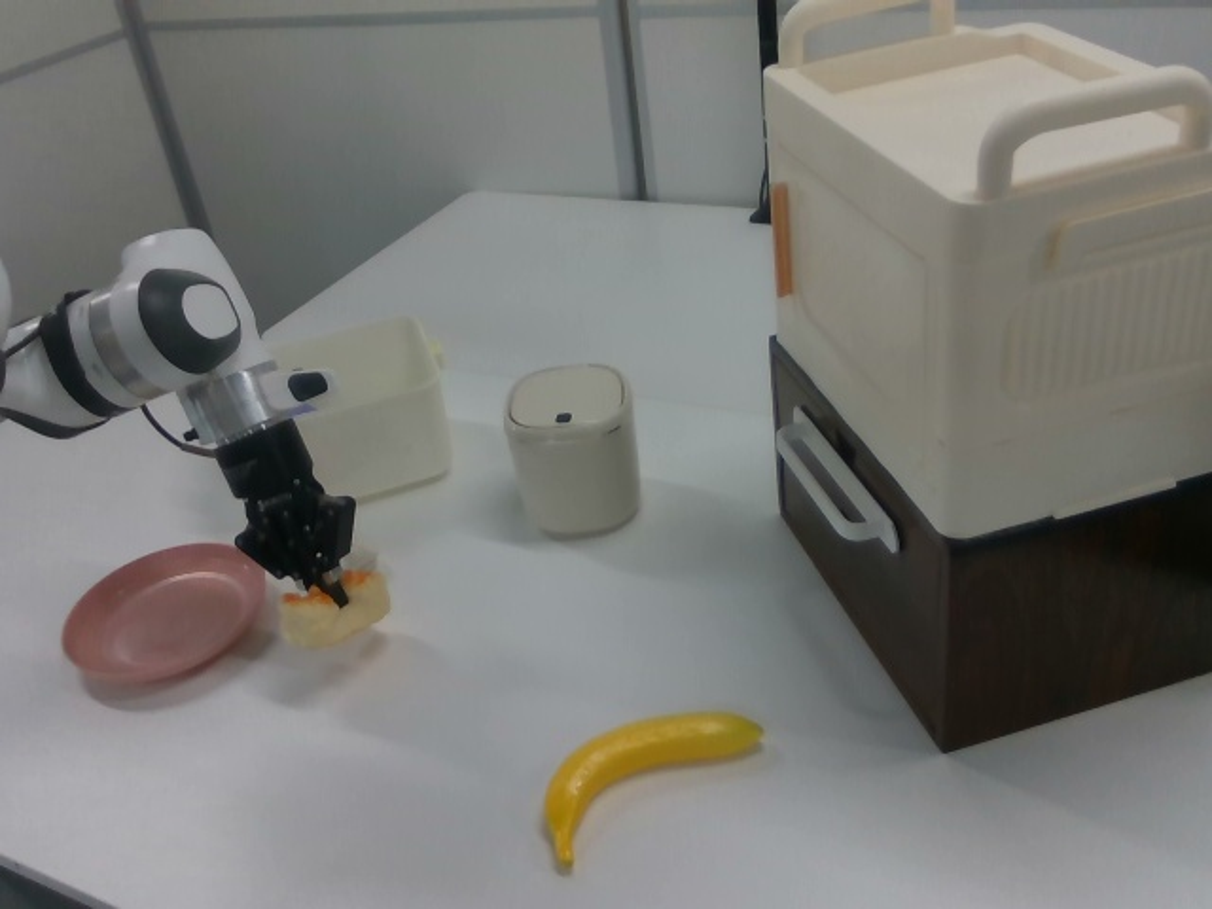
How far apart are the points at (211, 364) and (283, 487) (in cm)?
14.1
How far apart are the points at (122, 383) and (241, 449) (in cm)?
12.6
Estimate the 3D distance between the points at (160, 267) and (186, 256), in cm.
4.2
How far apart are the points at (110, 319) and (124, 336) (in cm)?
1.7
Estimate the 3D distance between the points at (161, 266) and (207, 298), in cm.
4.5
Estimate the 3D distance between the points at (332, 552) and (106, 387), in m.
0.237
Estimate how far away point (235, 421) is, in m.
0.986
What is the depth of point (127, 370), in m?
0.891
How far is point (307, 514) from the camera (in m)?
1.022
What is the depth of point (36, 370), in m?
0.895
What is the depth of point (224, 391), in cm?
98.1
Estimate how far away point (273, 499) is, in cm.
103.1
